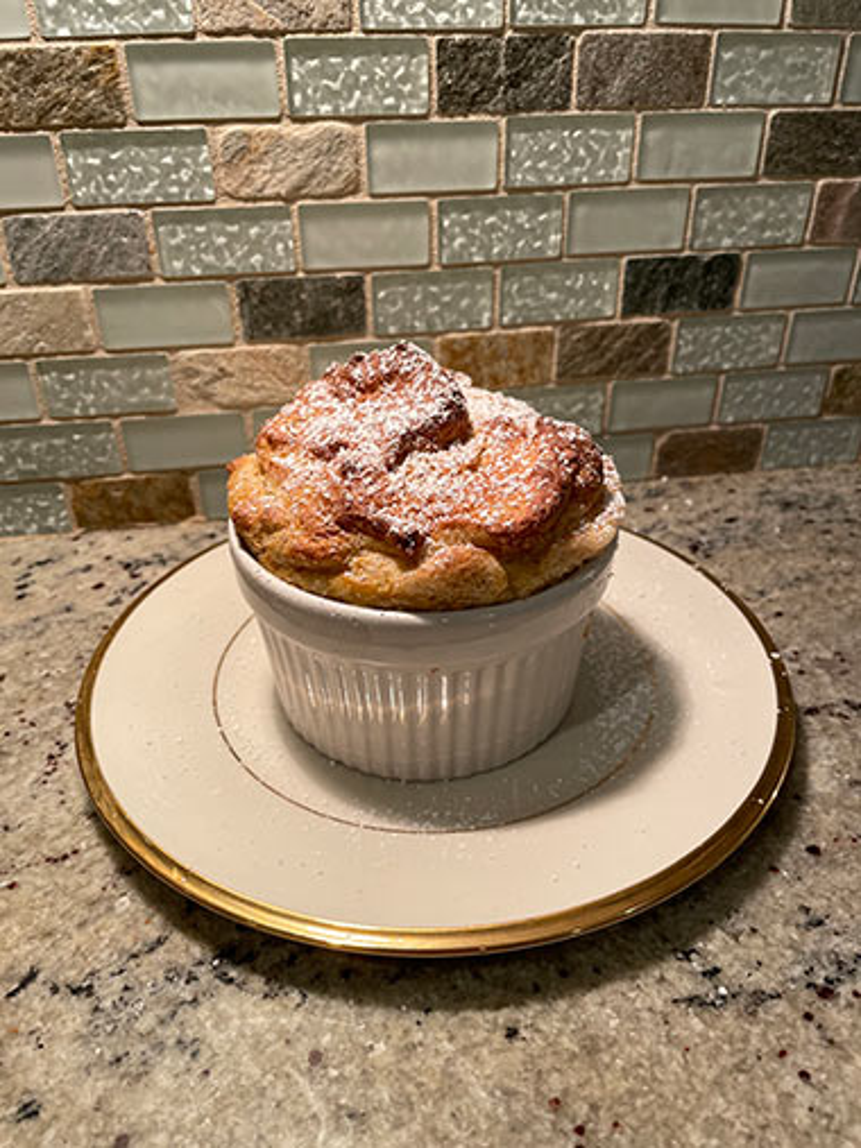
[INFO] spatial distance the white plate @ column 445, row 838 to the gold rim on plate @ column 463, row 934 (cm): 3.5
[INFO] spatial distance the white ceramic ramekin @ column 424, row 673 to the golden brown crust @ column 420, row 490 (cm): 4.5
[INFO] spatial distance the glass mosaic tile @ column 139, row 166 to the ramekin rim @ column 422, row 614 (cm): 20.3
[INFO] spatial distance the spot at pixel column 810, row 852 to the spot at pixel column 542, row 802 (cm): 6.7
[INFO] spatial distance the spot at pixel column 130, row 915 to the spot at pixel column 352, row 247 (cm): 24.1
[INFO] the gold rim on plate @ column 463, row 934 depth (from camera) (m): 0.281
